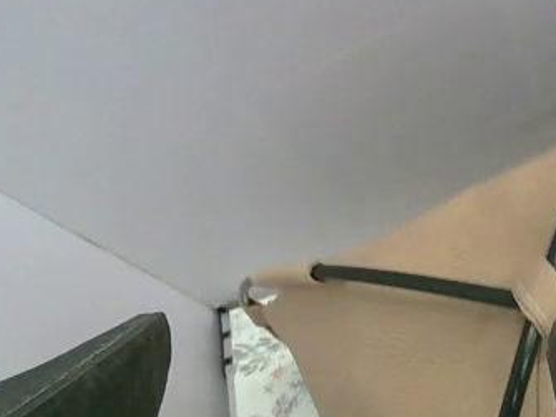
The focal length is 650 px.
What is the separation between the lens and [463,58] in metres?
0.448

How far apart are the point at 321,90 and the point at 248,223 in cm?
16.3

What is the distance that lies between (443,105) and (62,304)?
32.7cm

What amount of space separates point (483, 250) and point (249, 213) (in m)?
0.355

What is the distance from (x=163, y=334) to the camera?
152 mm

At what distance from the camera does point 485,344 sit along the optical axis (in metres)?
0.208

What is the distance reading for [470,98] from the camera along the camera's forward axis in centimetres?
47.9

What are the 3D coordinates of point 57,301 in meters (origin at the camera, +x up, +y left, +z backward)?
(-0.071, 0.165, -0.515)

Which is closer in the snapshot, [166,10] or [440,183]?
[166,10]

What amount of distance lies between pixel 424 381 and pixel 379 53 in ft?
0.884

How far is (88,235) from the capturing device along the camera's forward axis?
56.6 cm

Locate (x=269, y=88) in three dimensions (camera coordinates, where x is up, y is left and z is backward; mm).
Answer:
(81, 4, -454)

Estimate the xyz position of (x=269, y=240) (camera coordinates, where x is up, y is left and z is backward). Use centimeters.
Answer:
(-3.0, 0.6, -60.7)

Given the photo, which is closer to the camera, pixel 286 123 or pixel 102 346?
pixel 102 346

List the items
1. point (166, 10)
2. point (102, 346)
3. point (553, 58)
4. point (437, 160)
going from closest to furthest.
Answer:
1. point (102, 346)
2. point (166, 10)
3. point (553, 58)
4. point (437, 160)

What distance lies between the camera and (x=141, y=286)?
61.5 centimetres

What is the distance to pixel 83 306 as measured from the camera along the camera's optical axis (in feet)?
1.765

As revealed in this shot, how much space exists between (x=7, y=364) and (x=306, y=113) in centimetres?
26.6

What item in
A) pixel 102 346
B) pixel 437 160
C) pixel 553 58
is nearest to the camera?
pixel 102 346

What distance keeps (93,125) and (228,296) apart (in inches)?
10.72

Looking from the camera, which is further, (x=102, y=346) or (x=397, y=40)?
(x=397, y=40)

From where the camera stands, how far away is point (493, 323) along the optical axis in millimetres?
208

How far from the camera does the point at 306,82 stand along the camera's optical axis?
451 millimetres
